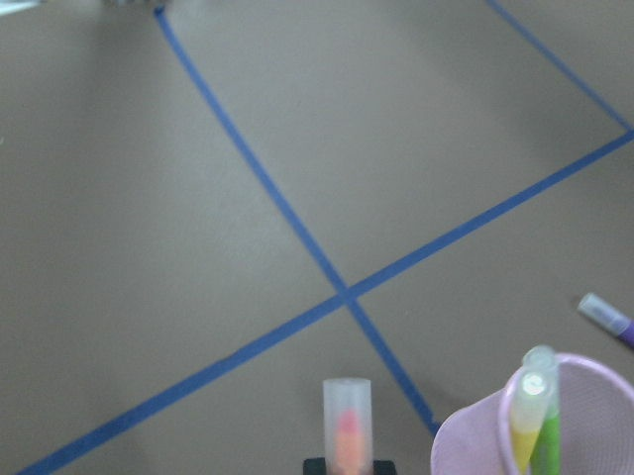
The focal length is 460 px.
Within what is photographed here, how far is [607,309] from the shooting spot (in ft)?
1.226

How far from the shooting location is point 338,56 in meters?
0.492

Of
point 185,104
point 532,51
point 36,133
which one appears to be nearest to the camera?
point 36,133

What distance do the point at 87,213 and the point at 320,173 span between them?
0.626 feet

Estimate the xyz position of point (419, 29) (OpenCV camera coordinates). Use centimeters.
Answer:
(12.1, -24.8, 54.2)

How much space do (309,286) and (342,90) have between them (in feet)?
0.731

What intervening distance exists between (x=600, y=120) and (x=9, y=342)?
593mm

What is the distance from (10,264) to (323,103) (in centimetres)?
29.9

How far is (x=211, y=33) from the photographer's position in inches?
18.83

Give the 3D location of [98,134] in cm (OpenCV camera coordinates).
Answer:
(-18.6, -9.0, 39.1)

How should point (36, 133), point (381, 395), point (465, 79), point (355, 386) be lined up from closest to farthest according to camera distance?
point (355, 386)
point (381, 395)
point (36, 133)
point (465, 79)

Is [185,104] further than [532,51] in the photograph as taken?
No

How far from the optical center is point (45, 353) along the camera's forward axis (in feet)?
0.969

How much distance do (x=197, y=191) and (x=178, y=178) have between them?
20 millimetres

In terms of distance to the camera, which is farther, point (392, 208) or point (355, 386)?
point (392, 208)

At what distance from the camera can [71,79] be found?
416mm

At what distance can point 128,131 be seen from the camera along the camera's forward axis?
15.63 inches

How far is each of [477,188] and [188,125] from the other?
0.271 meters

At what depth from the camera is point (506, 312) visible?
36.6cm

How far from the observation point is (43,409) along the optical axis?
27.9cm

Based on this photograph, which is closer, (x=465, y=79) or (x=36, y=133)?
(x=36, y=133)

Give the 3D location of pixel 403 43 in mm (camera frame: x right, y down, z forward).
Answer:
(99, -224, 523)

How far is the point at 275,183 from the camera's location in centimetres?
39.4
